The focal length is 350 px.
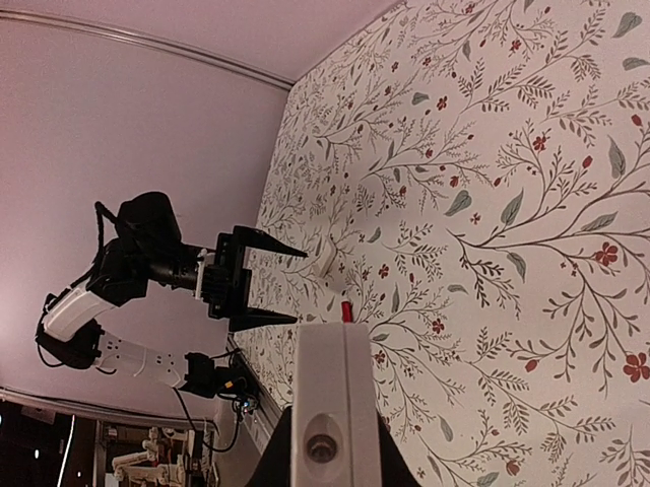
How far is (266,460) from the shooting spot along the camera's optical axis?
0.064 meters

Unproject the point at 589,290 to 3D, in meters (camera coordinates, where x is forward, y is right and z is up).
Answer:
(0.182, 0.174, -0.032)

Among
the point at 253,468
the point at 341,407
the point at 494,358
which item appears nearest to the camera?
the point at 341,407

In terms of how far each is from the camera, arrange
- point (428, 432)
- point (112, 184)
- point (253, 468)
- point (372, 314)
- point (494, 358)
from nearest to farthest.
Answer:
point (494, 358) → point (428, 432) → point (372, 314) → point (253, 468) → point (112, 184)

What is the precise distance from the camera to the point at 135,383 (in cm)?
80.8

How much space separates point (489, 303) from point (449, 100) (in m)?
0.219

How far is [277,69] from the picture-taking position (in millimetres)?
864

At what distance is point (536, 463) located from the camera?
0.584 feet

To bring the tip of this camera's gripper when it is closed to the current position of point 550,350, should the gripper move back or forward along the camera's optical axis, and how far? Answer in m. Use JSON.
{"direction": "forward", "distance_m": 0.104}

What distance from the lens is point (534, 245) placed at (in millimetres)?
228

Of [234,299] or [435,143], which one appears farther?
[234,299]

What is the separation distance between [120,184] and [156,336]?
0.413m

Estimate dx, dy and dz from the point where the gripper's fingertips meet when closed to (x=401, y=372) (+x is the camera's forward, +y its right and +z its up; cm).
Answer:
(23.1, 7.4, -7.8)

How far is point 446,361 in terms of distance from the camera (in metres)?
0.279

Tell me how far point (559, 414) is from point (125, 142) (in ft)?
3.173

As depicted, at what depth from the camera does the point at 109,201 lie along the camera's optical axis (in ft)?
2.486

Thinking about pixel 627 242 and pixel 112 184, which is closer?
pixel 627 242

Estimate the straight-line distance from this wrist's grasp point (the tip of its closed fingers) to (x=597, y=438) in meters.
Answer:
0.192

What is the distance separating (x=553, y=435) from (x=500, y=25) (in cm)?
37.3

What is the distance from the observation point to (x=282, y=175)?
0.782 m

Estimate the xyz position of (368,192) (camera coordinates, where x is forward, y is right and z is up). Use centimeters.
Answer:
(44.9, 5.4, 6.5)

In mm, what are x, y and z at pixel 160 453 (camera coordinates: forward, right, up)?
(1214, -730, -929)

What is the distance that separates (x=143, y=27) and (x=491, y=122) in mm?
876

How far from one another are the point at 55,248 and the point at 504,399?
957mm

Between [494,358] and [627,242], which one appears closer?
[627,242]

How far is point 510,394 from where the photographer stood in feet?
0.710

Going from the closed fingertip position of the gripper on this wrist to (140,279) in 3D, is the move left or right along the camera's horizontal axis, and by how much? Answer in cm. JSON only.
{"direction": "left", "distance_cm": 23.7}
